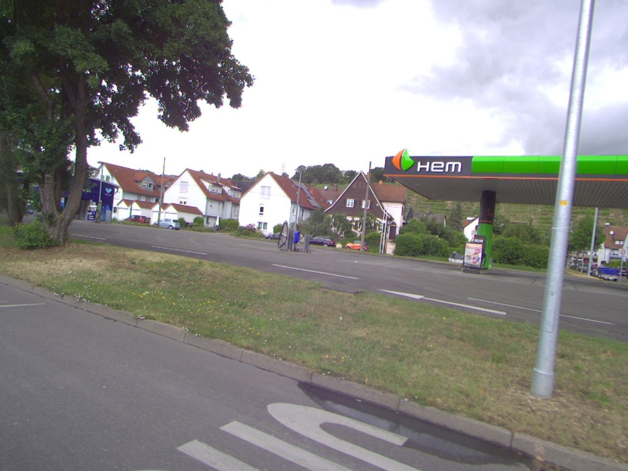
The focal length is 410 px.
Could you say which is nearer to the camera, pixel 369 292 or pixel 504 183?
pixel 369 292

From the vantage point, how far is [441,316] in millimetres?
7198

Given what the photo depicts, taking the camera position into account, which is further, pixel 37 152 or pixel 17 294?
pixel 37 152

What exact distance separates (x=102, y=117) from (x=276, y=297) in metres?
8.35

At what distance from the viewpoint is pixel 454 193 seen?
2596 cm

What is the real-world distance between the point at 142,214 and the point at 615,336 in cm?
7060

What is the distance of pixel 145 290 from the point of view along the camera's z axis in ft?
25.5

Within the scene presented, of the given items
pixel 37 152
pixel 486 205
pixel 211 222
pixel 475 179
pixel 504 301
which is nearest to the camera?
pixel 504 301

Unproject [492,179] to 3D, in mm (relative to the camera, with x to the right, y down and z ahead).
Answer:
(8665, -2602, 19945)

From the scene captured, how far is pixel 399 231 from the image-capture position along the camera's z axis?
2393 inches

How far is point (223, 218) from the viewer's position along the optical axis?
7443cm

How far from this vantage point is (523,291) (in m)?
13.0

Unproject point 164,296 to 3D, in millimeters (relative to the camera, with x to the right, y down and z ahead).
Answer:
(-2718, 1073, 7426)

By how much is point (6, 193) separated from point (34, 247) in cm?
180

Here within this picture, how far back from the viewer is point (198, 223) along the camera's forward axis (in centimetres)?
6777

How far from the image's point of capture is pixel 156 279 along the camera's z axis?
867 cm

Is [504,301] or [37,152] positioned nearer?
[504,301]

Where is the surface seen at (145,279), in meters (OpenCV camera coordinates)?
(-3.58, 0.89, 8.66)

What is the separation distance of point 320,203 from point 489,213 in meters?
50.3

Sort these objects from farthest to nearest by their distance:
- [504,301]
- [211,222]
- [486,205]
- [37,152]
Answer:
[211,222], [486,205], [37,152], [504,301]

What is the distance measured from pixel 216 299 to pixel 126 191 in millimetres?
75840

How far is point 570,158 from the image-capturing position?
13.9 ft

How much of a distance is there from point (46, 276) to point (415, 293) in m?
8.20
